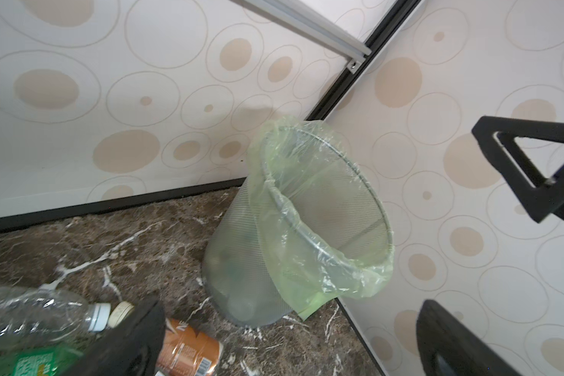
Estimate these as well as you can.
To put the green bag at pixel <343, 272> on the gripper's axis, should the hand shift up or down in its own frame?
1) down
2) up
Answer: 1
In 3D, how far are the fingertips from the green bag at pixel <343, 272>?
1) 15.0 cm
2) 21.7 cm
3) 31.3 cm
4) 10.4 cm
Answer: 2
